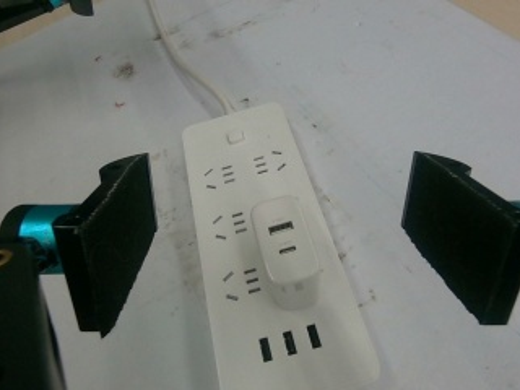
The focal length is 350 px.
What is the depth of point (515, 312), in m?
0.21
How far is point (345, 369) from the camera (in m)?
0.18
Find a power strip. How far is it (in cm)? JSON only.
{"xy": [303, 348], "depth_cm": 19.4}
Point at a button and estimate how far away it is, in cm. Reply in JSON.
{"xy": [236, 135], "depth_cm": 28.1}
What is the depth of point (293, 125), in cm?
31.7
